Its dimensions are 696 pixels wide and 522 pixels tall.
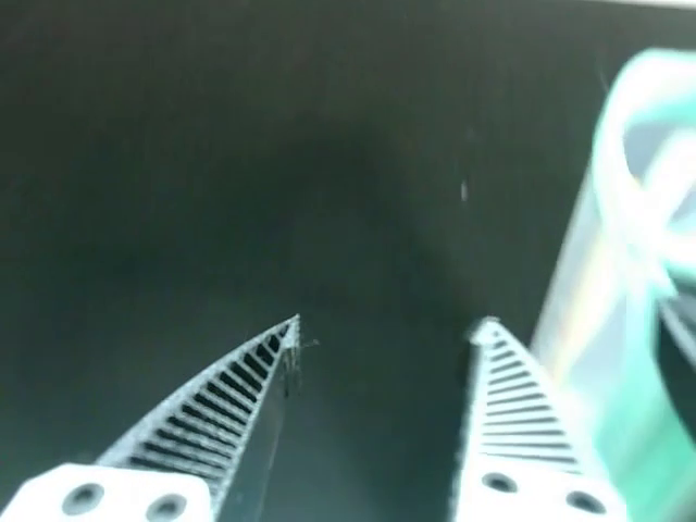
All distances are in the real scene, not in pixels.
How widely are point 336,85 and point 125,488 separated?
376 millimetres

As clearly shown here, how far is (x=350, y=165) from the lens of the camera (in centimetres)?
37.2

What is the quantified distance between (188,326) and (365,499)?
0.160 m

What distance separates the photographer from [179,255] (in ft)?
1.168

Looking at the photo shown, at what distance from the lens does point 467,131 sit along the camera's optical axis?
1.212 ft

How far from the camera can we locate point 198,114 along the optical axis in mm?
406

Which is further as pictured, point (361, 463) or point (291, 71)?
point (291, 71)

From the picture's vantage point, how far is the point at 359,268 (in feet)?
1.109

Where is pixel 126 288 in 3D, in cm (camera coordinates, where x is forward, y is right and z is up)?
(35.0, -15.7, -1.5)

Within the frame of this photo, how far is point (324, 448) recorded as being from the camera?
0.296 meters

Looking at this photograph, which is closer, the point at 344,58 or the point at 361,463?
the point at 361,463

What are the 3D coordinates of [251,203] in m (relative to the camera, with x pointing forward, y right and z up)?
(0.370, -0.073, 0.048)

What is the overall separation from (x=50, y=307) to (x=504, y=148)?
34.5cm

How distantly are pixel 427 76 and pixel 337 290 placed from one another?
193 millimetres

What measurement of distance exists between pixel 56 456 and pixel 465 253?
0.297m

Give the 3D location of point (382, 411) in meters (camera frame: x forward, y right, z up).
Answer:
(0.299, 0.021, -0.088)

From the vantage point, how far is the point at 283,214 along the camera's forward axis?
14.34 inches

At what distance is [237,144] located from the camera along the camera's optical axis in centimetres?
39.2

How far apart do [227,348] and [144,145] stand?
7.44 inches

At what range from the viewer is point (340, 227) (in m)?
0.353
